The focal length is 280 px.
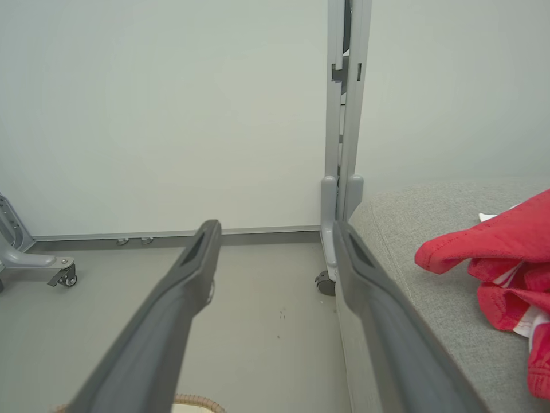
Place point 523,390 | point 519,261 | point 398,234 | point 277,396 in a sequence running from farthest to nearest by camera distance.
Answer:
point 277,396 → point 398,234 → point 519,261 → point 523,390

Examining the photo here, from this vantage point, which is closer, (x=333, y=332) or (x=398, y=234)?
(x=398, y=234)

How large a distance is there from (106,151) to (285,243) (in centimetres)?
56.4

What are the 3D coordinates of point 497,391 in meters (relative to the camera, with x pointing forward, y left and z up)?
(0.203, -0.162, -0.135)

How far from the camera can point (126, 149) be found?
0.715 meters

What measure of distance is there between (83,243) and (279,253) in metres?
0.680

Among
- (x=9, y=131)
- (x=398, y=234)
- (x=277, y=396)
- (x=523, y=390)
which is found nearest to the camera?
(x=523, y=390)

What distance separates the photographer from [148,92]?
2.100ft

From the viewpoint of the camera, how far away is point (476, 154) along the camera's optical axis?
0.695 metres

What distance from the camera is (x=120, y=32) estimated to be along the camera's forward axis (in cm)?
57.6

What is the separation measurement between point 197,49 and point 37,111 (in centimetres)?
44.2

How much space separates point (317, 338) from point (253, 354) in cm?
14.0

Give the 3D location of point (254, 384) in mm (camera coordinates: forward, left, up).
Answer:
(541, 39, -344)

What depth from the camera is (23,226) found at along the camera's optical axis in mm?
854

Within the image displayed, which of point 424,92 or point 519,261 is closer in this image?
point 519,261

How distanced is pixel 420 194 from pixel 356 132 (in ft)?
0.994

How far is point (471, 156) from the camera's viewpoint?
70.0cm

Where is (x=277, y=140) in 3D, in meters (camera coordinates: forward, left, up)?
(0.696, -0.005, 0.162)

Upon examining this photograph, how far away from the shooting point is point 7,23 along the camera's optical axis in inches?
22.08

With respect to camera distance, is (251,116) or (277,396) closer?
(277,396)

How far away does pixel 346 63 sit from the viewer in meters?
0.609

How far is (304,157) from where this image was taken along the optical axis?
2.356ft

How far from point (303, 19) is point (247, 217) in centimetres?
50.1
